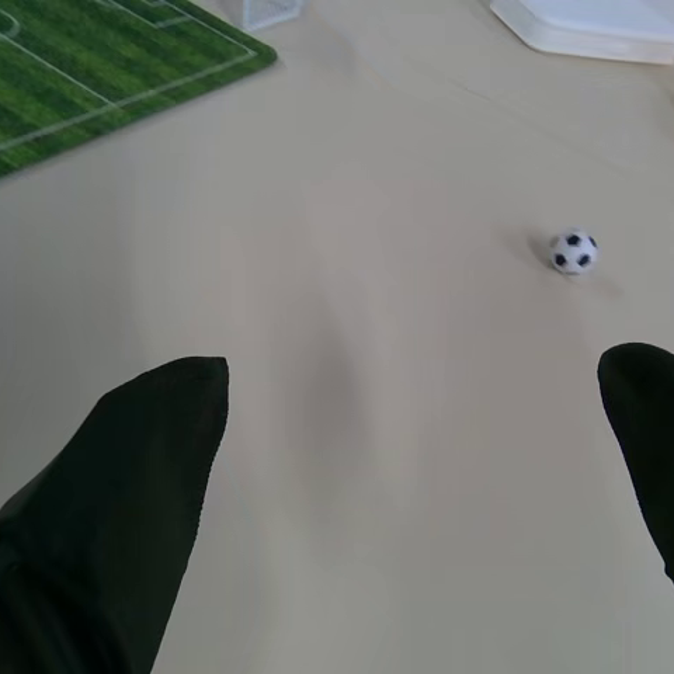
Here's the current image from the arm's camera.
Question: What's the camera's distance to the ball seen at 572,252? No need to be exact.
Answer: 11 in

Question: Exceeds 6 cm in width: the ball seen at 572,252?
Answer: no

